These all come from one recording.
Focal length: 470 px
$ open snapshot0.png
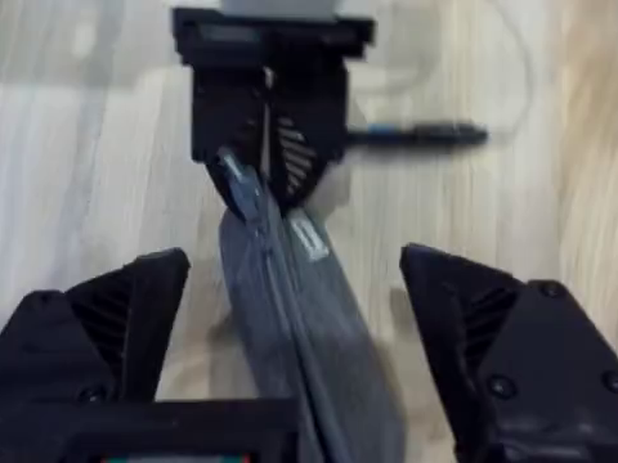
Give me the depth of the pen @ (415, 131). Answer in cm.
36.4 centimeters, roughly.

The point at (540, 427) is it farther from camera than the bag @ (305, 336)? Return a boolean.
false

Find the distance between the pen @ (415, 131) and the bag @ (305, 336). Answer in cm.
Approximately 18.8 centimeters.

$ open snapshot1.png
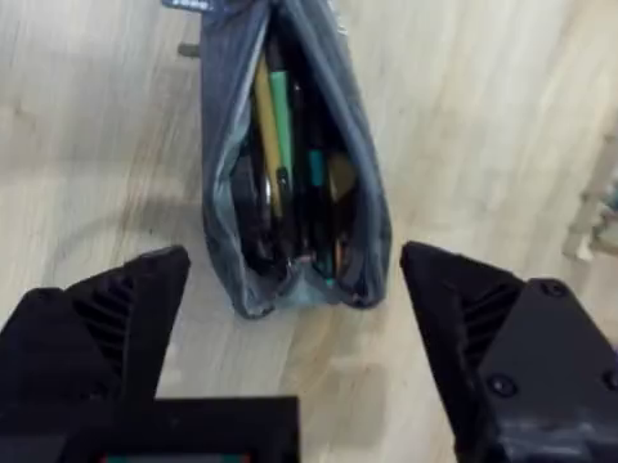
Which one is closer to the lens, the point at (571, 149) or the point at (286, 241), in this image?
The point at (286, 241) is nearer the lens.

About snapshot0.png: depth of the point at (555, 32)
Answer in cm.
I'd say 38.3 centimeters.

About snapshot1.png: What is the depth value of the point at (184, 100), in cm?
Depth: 30.7 centimeters.

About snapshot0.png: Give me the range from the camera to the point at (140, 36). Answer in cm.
About 39.4 centimeters.

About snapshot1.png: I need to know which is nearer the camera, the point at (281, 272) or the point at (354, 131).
The point at (354, 131).

